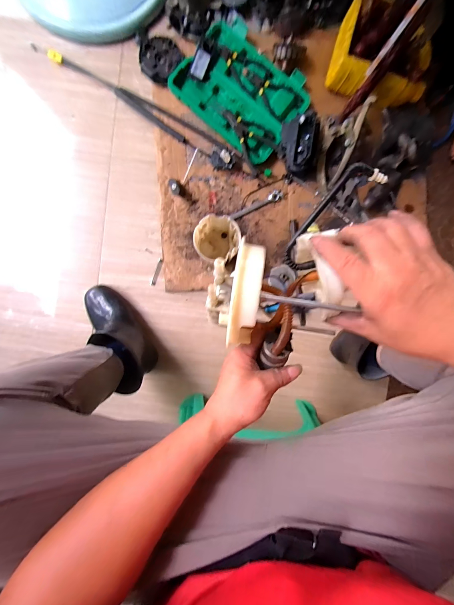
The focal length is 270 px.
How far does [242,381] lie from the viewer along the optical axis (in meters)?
0.288

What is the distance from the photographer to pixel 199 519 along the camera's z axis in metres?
0.300

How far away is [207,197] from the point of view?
2.245 feet

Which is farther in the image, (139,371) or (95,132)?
(95,132)

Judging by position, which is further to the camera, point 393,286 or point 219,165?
point 219,165

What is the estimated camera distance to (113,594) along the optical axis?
8.96 inches

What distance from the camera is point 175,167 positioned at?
675 mm

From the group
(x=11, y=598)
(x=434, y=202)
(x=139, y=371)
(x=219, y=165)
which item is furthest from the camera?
(x=434, y=202)

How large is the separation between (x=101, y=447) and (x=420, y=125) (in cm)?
92.4

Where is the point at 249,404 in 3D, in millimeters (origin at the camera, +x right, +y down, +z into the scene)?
(23, 108, 282)

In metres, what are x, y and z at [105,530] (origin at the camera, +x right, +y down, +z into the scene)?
(-0.106, 0.198, 0.232)

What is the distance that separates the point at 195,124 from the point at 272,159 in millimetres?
213

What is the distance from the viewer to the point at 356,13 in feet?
1.920

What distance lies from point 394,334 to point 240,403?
16.1 cm

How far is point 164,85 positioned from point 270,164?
1.095 ft

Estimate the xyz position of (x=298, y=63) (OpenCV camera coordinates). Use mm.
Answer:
(179, -595, 664)

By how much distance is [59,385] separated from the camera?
344 millimetres

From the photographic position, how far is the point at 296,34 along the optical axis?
65.0 centimetres

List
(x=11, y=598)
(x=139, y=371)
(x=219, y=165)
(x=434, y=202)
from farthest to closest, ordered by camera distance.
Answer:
(x=434, y=202), (x=219, y=165), (x=139, y=371), (x=11, y=598)

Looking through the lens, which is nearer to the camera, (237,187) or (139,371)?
(139,371)

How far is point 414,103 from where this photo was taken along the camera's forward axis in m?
0.662

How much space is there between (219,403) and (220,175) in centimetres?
58.4

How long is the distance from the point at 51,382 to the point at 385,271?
1.295 ft
